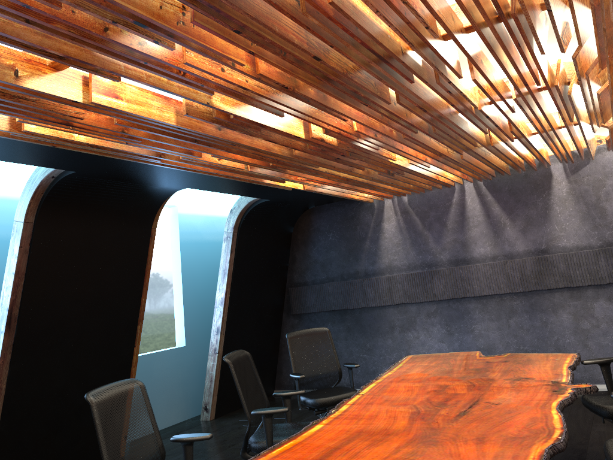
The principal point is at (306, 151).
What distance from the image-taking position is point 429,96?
406 cm

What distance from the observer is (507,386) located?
3.82 m

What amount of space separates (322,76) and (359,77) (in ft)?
0.97

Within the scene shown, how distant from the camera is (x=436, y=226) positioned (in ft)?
26.5

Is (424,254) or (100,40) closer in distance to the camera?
(100,40)

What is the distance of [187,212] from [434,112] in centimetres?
573

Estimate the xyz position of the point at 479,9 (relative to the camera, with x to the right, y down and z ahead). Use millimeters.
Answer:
(864, -709, 2626)

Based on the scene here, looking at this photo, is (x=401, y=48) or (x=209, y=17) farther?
(x=401, y=48)

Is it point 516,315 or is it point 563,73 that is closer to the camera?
point 563,73

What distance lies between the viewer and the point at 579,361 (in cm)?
457

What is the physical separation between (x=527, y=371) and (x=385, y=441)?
197cm

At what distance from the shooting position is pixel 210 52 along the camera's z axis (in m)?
2.79

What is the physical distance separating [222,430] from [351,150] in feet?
14.5

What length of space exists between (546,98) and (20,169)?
21.6 feet

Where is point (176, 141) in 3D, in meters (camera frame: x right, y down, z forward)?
(-1.05, -0.08, 4.25)

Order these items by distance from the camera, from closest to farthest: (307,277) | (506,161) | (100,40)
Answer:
1. (100,40)
2. (506,161)
3. (307,277)

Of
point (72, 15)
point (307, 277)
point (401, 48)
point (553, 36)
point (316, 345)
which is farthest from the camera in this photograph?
point (307, 277)

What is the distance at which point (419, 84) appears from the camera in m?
3.89

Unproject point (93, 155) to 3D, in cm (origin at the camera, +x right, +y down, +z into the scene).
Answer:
(-189, 4, 465)

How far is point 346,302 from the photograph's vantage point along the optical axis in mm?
8624

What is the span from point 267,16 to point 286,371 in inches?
308

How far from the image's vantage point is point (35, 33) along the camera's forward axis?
2460 millimetres

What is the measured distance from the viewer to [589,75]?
3.54m
